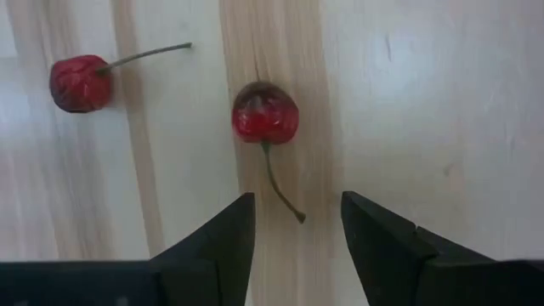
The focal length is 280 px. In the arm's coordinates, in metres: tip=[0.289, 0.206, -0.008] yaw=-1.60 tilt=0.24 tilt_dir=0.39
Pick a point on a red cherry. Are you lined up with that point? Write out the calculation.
Red cherry: at (265, 115)
Going straight down, the gripper lands at: (298, 198)
Offset right in the image ≈ -0.012 m
Offset up in the image ≈ 0.034 m
Image right, in the arm's axes = (cos(yaw), sin(yaw)) = (cos(-1.60), sin(-1.60)) = (-0.029, -1.000)
Image up, in the arm's axes = (-sin(yaw), cos(yaw)) = (1.000, -0.029)
Move = offset right × image right + offset up × image up = -0.012 × (-0.029, -1.000) + 0.034 × (1.000, -0.029) = (0.034, 0.011) m
Target = tip + move = (0.289, 0.206) + (0.034, 0.011) = (0.323, 0.217) m
Length of the move = √(0.034² + 0.011²) = 0.036 m
Lined up (within 0.02 m)? 0.036 ≥ 0.02, so no
